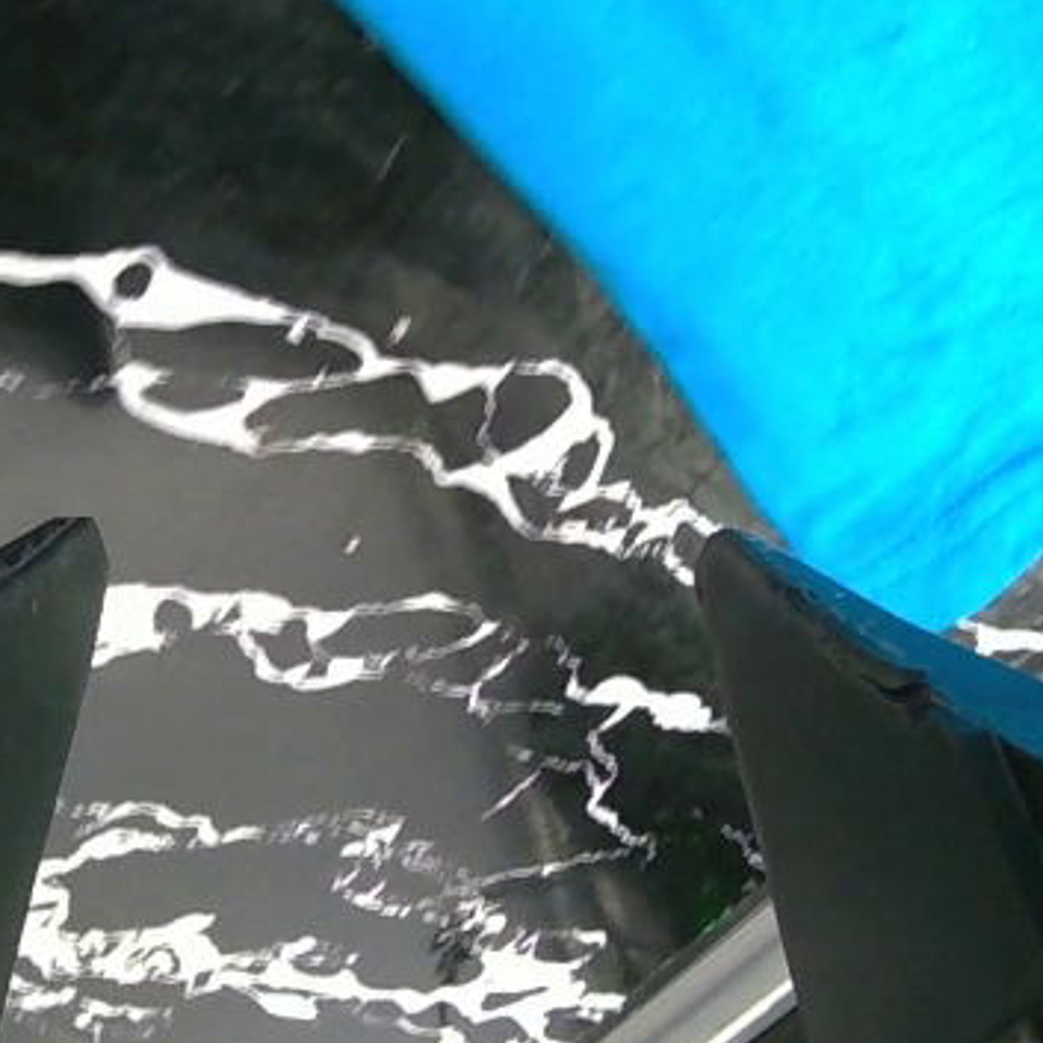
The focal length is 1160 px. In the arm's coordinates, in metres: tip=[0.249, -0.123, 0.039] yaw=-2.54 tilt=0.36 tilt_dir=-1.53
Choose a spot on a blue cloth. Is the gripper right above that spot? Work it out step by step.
Blue cloth: pixel (893, 22)
Where the gripper would land: (363, 434)
Offset right in the picture ≈ 0.071 m
Offset up in the picture ≈ 0.061 m
Picture right, in the arm's axes = (cos(yaw), sin(yaw)) = (cos(-2.54), sin(-2.54)) = (-0.824, -0.566)
Picture up, in the arm's axes = (-sin(yaw), cos(yaw)) = (0.566, -0.824)
Move = offset right × picture right + offset up × picture up = 0.071 × (-0.824, -0.566) + 0.061 × (0.566, -0.824) = (-0.024, -0.090) m
New position = tip + move = (0.249, -0.123) + (-0.024, -0.090) = (0.225, -0.213) m
Distance to move = √((-0.024)² + (-0.090)²) = 0.093 m
Lined up (within 0.02 m)? 0.093 ≥ 0.02, so no
